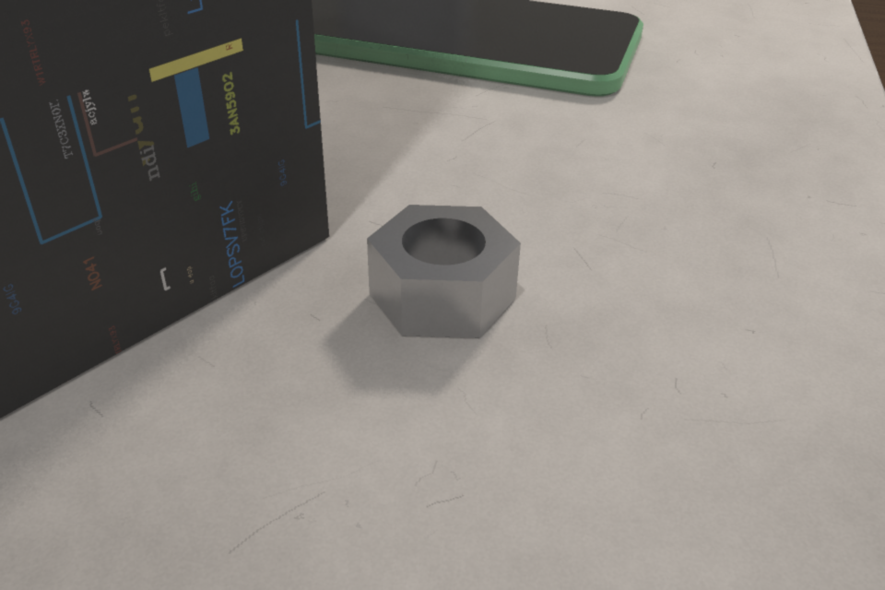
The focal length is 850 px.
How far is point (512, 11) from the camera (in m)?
0.36
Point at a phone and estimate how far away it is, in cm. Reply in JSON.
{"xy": [485, 40], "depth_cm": 33.2}
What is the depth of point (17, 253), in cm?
16.6
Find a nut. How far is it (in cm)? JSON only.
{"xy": [439, 288], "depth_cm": 19.4}
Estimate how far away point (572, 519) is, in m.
0.16
